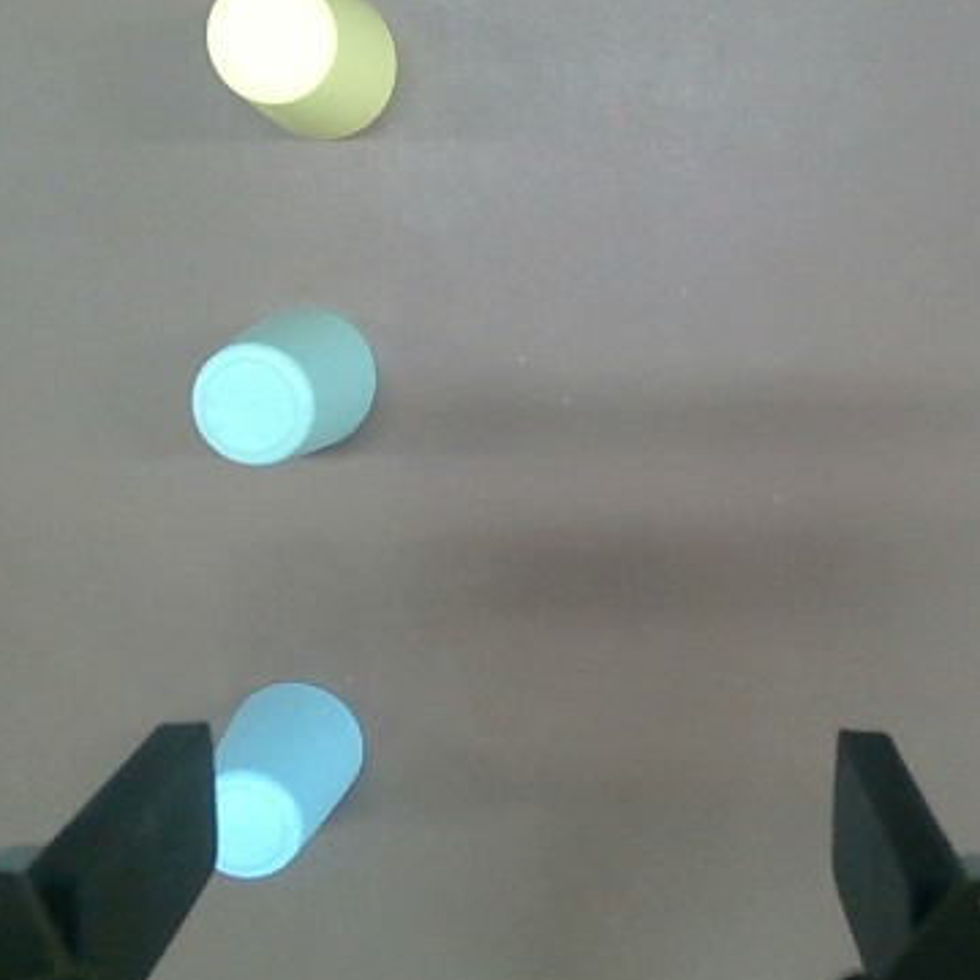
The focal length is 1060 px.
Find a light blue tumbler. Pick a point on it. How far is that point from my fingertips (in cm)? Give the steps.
Where the fingertips would meet: pixel (536, 755), depth ~ 16.4 cm
Light blue tumbler: pixel (287, 387), depth ~ 47.5 cm
Ahead = object depth - fingertip depth = 47.5 - 16.4 = 31.1 cm
Right of the fingertips ~ -13.3 cm
Down from the fingertips ~ -5.2 cm
Straight-line distance = sqrt(ahead**2 + right**2 + down**2) = sqrt(31.1**2 + (-13.3)**2 + (-5.2)**2) = 34.2 cm
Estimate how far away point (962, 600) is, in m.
0.573
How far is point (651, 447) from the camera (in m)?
0.563
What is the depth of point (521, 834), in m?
0.596
